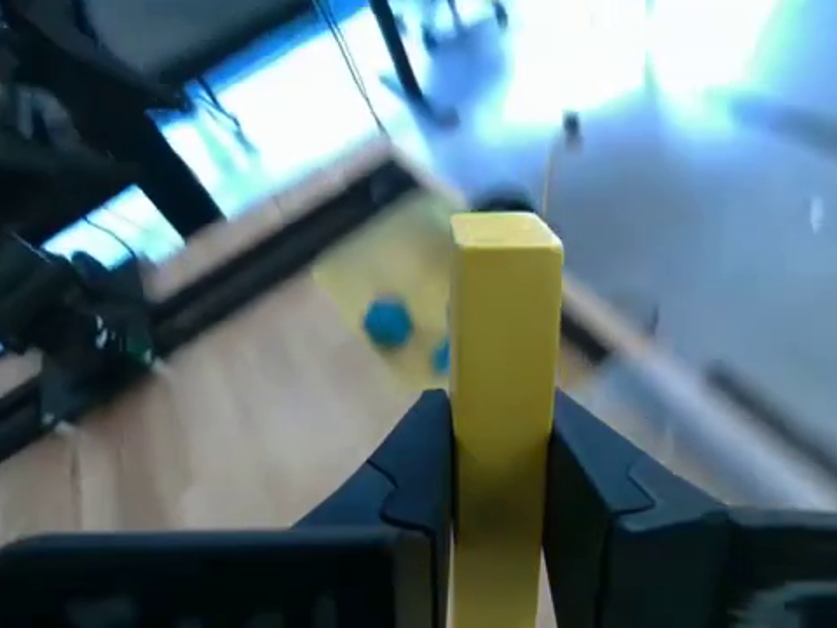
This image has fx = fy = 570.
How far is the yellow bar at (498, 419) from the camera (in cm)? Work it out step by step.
True size ≈ 1.5 cm
Edges: (453, 419), (551, 421)
Size in pixels = √((551 - 453)² + (421 - 419)²) = 98 px
Distance from the camera = focal length · true size / size in pixels = 570 · 1.5 / 98 = 8.7 cm
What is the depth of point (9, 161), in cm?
24.1
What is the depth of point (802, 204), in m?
1.533
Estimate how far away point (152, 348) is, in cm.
57.1
